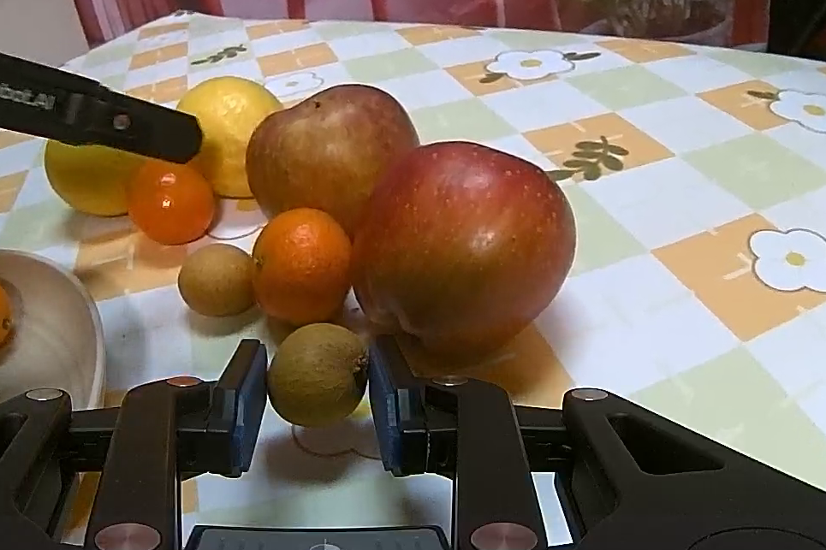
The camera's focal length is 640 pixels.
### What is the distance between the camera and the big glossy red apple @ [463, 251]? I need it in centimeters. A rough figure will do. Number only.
16

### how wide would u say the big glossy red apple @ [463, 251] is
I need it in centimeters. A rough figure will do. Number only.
6

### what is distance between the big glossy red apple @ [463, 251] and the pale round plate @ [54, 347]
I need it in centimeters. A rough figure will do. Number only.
15

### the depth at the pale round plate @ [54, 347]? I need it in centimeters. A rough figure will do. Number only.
22

